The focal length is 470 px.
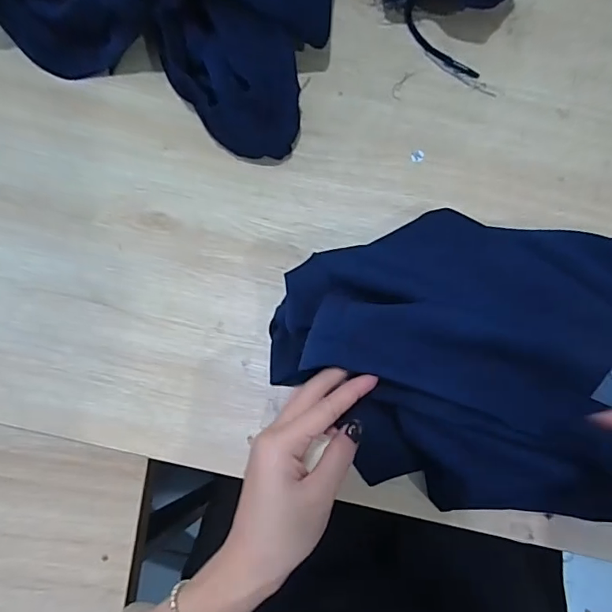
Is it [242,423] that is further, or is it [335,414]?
[242,423]

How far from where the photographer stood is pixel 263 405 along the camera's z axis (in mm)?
383

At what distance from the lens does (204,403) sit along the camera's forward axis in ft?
1.27

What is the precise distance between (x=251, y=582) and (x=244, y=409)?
0.14 metres

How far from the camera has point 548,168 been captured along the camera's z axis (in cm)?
41.3

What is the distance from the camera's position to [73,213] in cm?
43.2

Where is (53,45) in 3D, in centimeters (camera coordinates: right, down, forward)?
(-21.1, -21.8, 44.9)

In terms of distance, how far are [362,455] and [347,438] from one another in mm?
66

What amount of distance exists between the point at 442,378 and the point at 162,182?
11.37 inches

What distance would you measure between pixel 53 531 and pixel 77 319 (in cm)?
18.5

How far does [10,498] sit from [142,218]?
0.27 m

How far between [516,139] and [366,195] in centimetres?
14.6

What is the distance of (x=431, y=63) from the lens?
0.44 meters

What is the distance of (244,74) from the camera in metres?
0.38

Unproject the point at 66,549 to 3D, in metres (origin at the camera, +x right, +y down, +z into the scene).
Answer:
(-0.203, 0.209, 0.408)

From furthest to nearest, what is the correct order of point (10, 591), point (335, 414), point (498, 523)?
1. point (10, 591)
2. point (498, 523)
3. point (335, 414)

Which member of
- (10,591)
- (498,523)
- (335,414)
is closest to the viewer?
(335,414)

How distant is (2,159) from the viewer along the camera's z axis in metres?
0.45

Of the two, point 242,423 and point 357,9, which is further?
point 357,9

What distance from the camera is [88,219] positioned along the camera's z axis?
1.410 feet

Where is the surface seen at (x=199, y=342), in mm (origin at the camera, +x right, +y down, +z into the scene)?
(-86, 32, 399)

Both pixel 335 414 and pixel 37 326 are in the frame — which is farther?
pixel 37 326

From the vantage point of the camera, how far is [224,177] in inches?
16.90
